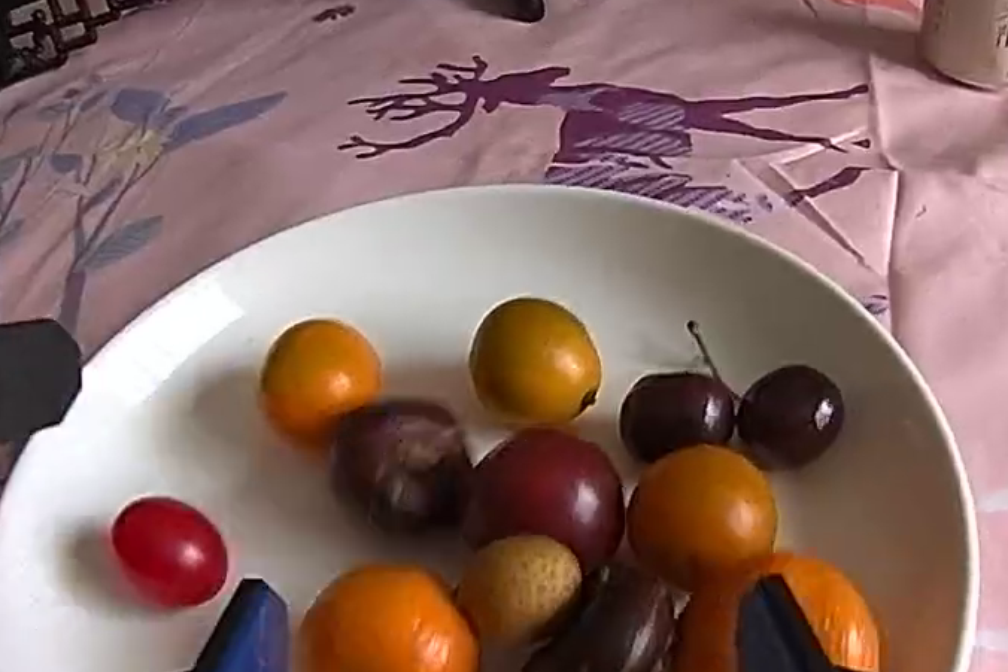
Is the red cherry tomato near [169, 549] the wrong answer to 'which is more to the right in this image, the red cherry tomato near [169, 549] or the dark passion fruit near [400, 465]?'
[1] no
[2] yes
[2] yes
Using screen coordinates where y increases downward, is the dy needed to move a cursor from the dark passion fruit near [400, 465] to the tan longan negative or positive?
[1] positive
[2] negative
[1] positive
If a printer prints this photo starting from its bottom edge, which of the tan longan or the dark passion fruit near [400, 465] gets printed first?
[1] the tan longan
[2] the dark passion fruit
[1] the tan longan
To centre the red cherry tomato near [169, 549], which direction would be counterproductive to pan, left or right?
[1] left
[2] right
[2] right
